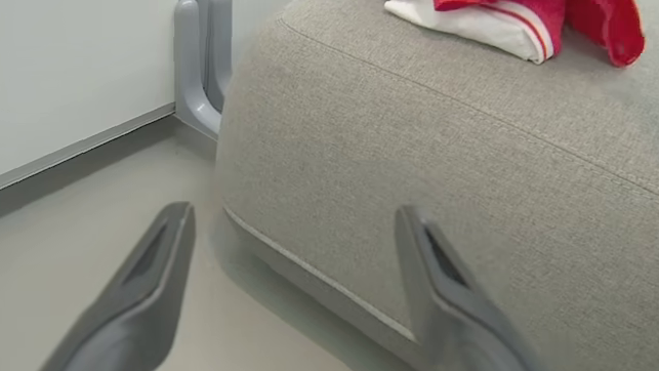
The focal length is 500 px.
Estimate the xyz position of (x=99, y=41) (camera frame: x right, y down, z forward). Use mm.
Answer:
(-281, -179, 587)

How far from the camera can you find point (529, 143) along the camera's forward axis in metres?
0.366

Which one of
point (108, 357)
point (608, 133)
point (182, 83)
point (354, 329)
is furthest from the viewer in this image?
point (182, 83)

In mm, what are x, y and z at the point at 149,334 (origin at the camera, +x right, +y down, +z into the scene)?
(-28, 23, 75)

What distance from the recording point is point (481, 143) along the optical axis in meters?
0.374

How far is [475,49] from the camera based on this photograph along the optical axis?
410 millimetres

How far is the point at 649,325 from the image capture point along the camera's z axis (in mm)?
349

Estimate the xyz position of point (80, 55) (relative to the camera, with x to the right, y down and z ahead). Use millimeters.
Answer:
(-299, -158, 572)

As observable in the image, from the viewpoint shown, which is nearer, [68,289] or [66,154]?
[68,289]

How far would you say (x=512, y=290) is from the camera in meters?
0.385

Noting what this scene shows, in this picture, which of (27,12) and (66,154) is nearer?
(27,12)

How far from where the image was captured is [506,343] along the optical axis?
0.251 feet

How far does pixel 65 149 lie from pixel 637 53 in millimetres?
619

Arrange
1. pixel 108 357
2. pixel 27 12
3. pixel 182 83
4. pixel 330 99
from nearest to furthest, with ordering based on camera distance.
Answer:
pixel 108 357, pixel 330 99, pixel 27 12, pixel 182 83

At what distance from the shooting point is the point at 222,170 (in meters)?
0.522

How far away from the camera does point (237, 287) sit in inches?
23.78

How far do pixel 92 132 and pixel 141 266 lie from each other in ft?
2.086

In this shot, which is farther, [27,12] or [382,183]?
[27,12]

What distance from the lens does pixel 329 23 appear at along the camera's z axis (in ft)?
1.434

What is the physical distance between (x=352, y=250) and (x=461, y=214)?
0.113m

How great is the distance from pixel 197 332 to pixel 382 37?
36.7 cm

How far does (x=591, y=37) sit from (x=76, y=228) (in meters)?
0.601
